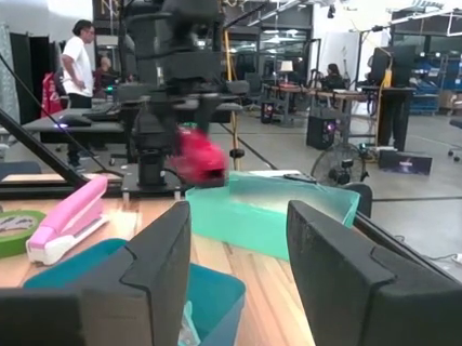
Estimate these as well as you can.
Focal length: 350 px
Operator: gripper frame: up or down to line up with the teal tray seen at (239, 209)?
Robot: Down.
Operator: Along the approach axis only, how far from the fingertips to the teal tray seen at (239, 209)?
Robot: Approx. 373 mm.
